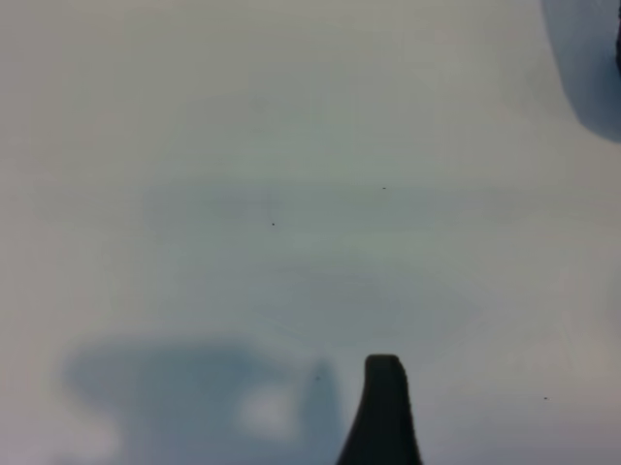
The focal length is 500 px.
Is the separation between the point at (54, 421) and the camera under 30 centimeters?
Yes.
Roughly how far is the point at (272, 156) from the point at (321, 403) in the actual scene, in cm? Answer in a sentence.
A string stretched from the point at (272, 156) to the point at (321, 403) would measure 16.3 centimeters.
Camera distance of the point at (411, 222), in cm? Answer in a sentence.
The picture puts the point at (411, 222) at a depth of 31.2 centimeters.
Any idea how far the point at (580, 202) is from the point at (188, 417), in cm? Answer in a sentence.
As the crow flies, the point at (580, 202) to the point at (188, 417) is 26.8 centimeters.
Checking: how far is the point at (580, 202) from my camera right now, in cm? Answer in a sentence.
The picture puts the point at (580, 202) at a depth of 32.5 centimeters.
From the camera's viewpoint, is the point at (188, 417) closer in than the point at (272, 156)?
Yes.
